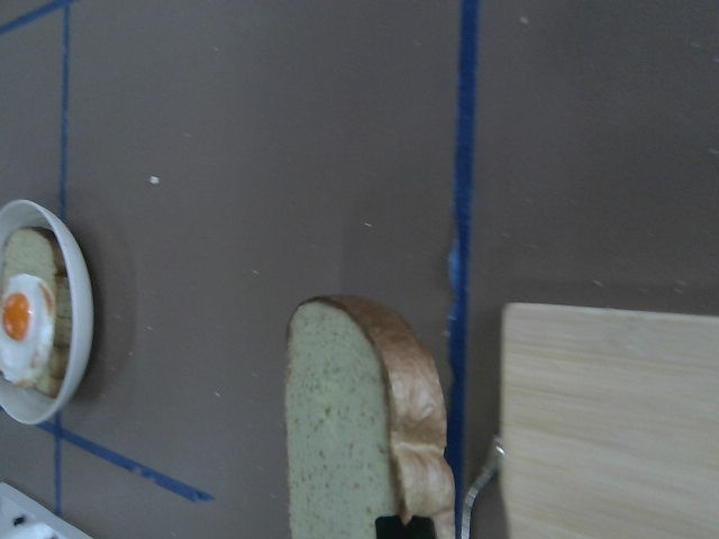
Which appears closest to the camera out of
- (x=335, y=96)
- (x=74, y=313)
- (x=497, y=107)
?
(x=497, y=107)

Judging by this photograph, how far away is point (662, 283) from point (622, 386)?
46mm

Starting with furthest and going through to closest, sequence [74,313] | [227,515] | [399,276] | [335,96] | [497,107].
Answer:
[74,313] > [227,515] > [335,96] > [399,276] > [497,107]

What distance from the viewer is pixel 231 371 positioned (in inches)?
13.99

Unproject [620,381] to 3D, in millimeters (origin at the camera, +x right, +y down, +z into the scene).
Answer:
(104, 45, 207)

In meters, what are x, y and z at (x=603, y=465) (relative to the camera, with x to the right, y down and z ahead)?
(0.099, 0.080, 0.211)

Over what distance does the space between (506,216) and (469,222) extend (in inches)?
0.75

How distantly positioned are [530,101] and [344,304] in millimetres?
144

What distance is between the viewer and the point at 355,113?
298 millimetres

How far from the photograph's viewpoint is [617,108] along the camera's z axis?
8.76 inches

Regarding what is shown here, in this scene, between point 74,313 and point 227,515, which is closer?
point 227,515

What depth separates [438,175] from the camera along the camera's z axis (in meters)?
0.269

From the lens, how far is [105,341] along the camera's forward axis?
0.442m

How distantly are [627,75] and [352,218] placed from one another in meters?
0.152

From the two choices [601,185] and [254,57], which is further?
[254,57]

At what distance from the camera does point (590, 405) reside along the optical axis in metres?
0.214

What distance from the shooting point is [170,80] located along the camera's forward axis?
39.2cm

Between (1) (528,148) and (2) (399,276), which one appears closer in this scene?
(1) (528,148)

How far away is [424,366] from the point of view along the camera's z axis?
0.512ft

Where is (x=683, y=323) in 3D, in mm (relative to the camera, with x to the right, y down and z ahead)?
(122, 21, 196)

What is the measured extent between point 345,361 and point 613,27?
0.185m

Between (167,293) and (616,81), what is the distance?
0.324m

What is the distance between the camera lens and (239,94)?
0.350m
